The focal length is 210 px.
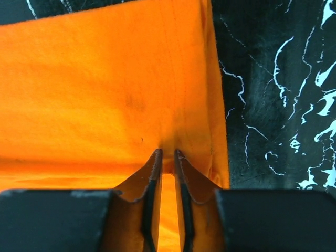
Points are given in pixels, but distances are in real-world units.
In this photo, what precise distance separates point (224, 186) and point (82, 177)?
0.374 feet

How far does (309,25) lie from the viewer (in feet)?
0.361

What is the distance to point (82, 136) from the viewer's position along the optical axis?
15.8cm

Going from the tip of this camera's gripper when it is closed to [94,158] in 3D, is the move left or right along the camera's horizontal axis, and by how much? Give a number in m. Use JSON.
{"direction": "left", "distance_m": 0.059}

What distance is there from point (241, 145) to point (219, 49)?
6.6 centimetres

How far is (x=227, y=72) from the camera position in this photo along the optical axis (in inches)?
4.96

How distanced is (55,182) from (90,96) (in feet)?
0.285

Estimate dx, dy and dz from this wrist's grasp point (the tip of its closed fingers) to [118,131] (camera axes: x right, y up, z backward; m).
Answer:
(-0.037, 0.017, -0.004)

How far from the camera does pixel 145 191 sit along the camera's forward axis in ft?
0.253

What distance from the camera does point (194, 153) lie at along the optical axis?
5.83 inches

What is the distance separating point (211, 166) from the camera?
147 millimetres

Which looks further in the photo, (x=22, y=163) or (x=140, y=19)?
(x=22, y=163)

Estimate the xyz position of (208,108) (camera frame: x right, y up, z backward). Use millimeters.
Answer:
(25, 13, -134)

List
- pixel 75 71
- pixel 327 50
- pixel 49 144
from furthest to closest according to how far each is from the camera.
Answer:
pixel 49 144, pixel 75 71, pixel 327 50

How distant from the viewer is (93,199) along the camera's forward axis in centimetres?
3.3

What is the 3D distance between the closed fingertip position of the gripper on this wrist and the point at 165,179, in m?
0.023

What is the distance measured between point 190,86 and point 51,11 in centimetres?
9.8

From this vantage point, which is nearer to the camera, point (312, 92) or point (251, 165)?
point (312, 92)

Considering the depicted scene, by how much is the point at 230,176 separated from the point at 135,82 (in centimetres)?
9.7

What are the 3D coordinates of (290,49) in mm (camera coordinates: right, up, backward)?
(69, 45, -116)

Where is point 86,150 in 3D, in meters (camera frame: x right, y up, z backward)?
(-0.067, -0.018, -0.163)

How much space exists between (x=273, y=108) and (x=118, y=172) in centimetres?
12.3

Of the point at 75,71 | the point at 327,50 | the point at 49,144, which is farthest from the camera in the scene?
the point at 49,144

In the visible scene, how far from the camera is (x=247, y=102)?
0.131 m

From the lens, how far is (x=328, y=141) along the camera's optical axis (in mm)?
134

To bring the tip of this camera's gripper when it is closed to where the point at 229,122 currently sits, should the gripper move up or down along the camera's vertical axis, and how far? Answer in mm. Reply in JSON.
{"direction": "up", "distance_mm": 24}

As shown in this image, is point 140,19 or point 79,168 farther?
point 79,168
